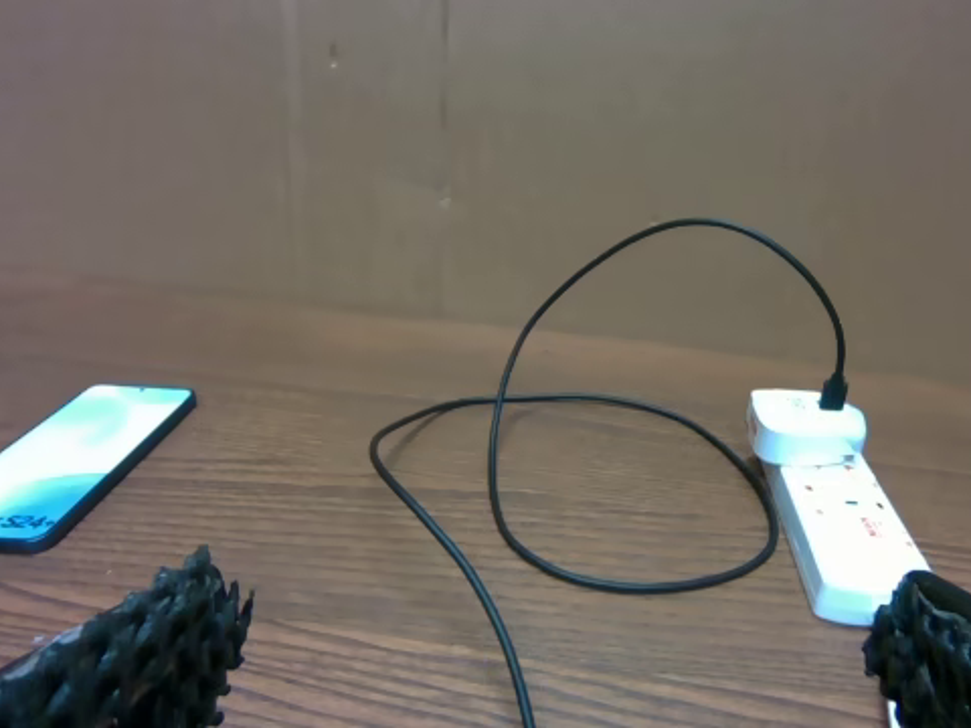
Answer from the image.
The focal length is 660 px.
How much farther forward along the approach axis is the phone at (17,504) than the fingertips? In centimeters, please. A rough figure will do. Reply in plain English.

The approach-axis offset between the TCP and the phone at (17,504) is 21 cm.

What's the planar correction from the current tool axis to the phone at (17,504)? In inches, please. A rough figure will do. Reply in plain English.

The alignment correction needed for the phone at (17,504) in the tool frame is 12 in left and 6 in down.

